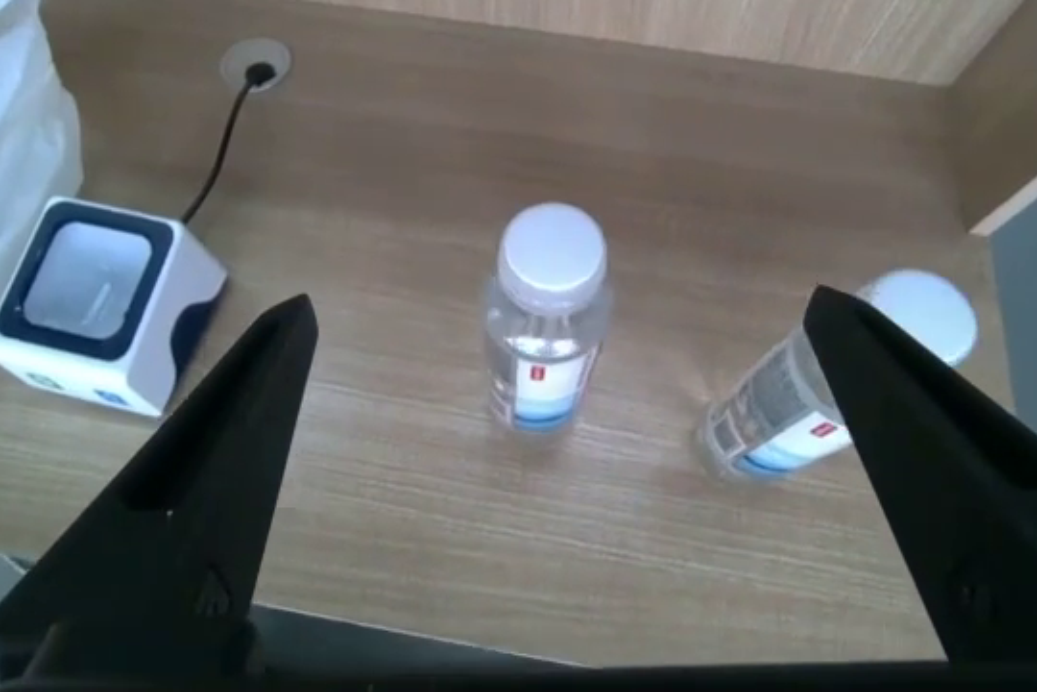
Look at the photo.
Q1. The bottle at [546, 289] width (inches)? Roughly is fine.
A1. ~2 inches

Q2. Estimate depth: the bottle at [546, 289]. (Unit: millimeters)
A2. ~249 millimeters

